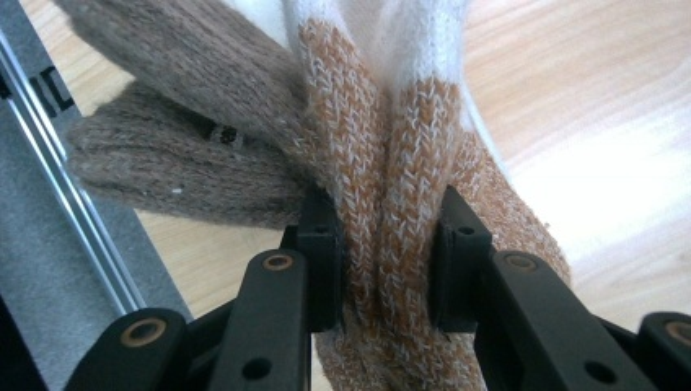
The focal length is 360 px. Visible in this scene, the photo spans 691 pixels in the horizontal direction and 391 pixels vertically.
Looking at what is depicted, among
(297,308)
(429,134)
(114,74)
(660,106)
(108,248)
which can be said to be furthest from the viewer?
(108,248)

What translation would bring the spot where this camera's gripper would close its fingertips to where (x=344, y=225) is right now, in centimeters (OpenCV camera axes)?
(-1.0, 0.0, -2.7)

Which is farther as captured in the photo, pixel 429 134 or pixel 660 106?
pixel 660 106

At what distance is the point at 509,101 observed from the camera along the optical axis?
0.256 meters

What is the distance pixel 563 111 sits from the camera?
0.253 meters

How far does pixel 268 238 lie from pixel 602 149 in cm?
26.1

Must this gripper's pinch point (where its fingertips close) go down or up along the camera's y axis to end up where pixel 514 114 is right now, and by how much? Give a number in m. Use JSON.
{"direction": "up", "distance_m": 0.067}

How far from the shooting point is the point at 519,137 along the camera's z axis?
0.847 feet

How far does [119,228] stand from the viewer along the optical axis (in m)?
0.986

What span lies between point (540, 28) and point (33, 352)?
1.484m

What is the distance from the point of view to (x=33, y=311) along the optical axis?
1.047 meters

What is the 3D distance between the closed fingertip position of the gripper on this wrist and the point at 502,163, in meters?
0.185

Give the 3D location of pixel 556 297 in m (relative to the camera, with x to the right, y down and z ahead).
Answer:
(0.037, 0.018, 0.062)

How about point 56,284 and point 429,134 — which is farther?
point 56,284

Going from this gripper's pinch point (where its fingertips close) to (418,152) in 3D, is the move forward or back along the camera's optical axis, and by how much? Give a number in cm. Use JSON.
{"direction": "back", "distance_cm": 3.2}

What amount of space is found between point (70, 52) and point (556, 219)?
40.9cm

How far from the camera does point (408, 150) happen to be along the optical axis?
0.271 feet

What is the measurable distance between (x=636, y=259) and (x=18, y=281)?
4.696ft

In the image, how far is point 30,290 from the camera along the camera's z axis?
1039 mm

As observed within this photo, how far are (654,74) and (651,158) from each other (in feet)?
0.192

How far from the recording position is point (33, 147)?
0.984 m

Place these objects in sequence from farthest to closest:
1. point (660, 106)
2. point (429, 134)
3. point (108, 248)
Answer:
point (108, 248) → point (660, 106) → point (429, 134)

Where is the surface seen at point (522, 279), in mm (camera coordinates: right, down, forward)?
(34, 16, 67)

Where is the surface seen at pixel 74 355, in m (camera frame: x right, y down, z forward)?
(-0.814, 0.480, 1.052)

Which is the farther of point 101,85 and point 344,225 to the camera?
point 101,85

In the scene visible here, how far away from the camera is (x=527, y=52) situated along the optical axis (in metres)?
0.250

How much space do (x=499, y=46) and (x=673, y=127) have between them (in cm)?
13.4
